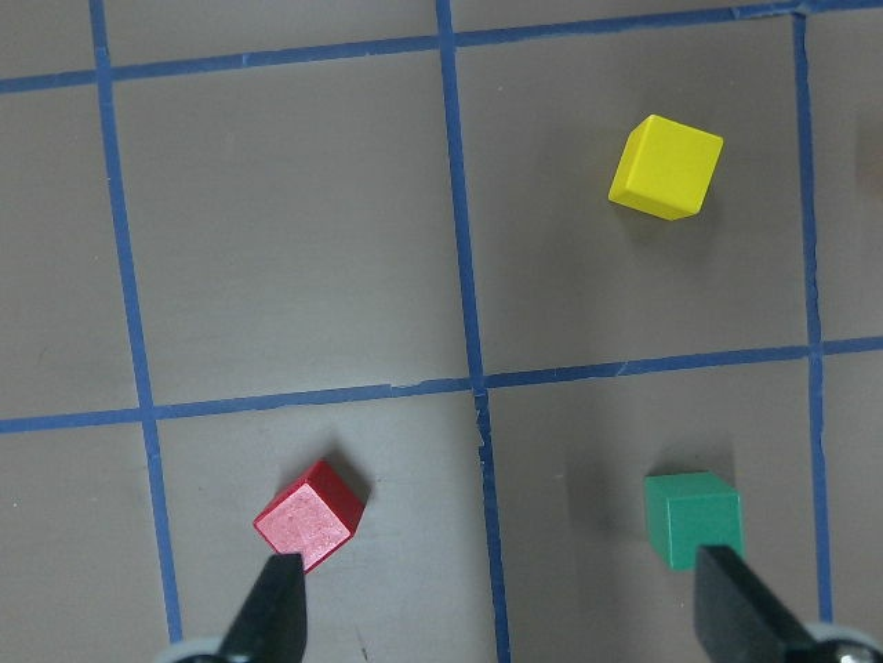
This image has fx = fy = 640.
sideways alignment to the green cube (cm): right 14.8
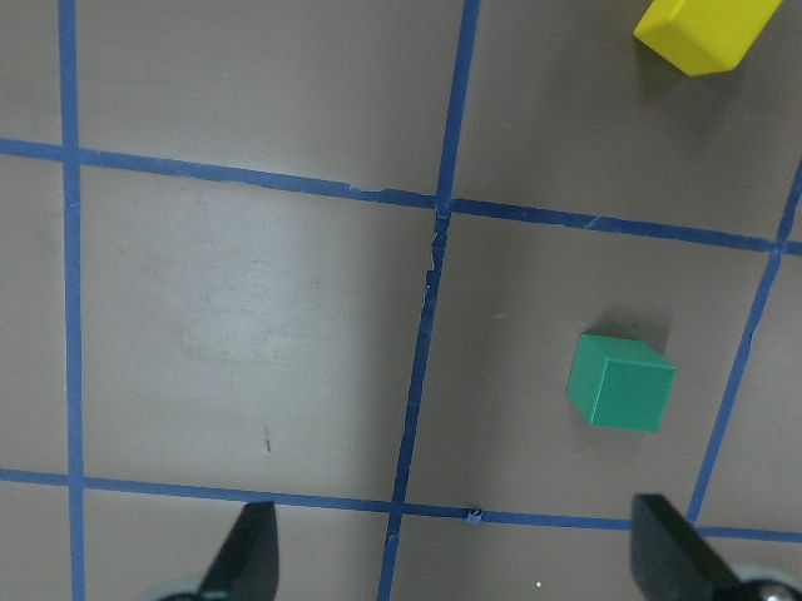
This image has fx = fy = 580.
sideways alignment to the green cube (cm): right 12.7
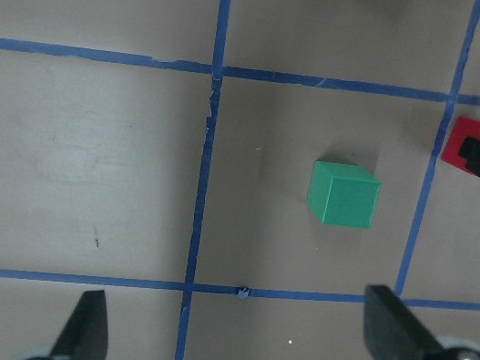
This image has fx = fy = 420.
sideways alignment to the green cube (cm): right 12.1
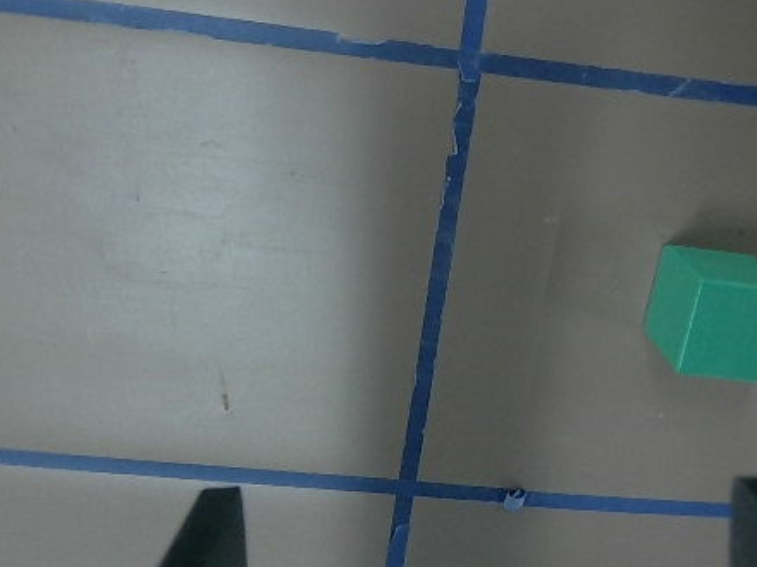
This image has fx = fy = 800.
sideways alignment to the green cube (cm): right 12.5
